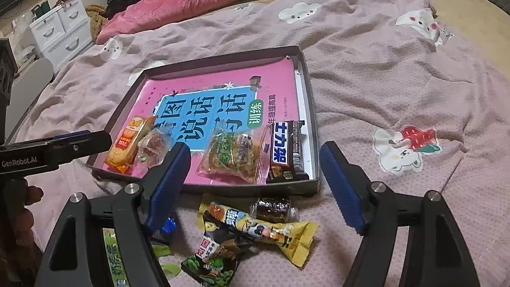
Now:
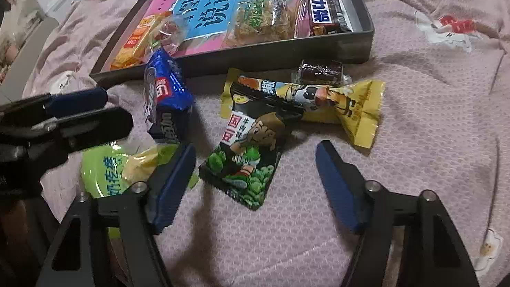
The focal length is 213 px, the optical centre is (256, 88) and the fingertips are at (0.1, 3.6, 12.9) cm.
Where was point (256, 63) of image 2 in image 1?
[225, 192]
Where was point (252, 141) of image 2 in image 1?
[218, 256]
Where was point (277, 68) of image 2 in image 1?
[241, 196]
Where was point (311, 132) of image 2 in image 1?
[262, 248]
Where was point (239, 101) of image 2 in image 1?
[209, 229]
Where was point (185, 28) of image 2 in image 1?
[168, 139]
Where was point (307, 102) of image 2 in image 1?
[257, 236]
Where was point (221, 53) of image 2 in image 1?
[196, 185]
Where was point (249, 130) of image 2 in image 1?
[215, 251]
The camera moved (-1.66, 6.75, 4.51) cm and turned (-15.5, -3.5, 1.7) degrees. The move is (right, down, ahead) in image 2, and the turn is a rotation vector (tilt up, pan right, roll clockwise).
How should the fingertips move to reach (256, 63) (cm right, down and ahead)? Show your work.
In image 1: (225, 192)
Lens distortion: too large to triangulate
Estimated depth ≈ 16.1 cm
Right of the camera = (x - centre x) · depth / focal length = (256 - 256) · 16.1 / 213 = 0.0 cm
Down from the camera = (y - centre y) · depth / focal length = (63 - 88) · 16.1 / 213 = -1.9 cm
Offset = (right, down, depth) - fingertips = (0.0, -1.9, 16.1) - (0.1, 3.6, 12.9) = (-0.1, -5.5, 3.2) cm
Would closing now pinch that exact spot? no
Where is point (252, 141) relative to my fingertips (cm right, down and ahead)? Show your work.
In image 1: (218, 256)
Lens distortion: too large to triangulate
Estimated depth ≈ 11.9 cm
Right of the camera = (x - centre x) · depth / focal length = (252 - 256) · 11.9 / 213 = -0.2 cm
Down from the camera = (y - centre y) · depth / focal length = (141 - 88) · 11.9 / 213 = 3.0 cm
Offset = (right, down, depth) - fingertips = (-0.2, 3.0, 11.9) - (0.1, 3.6, 12.9) = (-0.3, -0.6, -1.0) cm
Would closing now pinch that exact spot? yes
